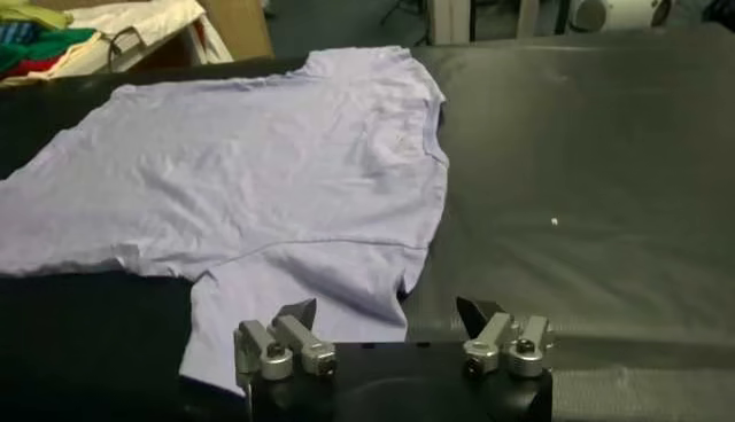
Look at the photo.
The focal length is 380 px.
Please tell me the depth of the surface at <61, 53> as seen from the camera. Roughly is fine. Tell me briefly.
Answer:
Roughly 83 cm.
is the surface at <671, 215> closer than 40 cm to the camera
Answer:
Yes
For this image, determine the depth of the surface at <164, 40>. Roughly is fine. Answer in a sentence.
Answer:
Its depth is about 105 cm.
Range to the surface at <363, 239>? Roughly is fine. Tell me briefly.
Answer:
About 32 cm.
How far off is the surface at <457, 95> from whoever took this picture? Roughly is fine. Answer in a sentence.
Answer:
It's 49 cm away.
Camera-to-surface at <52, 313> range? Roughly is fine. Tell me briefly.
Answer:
Depth: 32 cm.
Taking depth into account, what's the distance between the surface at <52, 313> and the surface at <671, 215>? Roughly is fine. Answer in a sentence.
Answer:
That's roughly 52 cm.
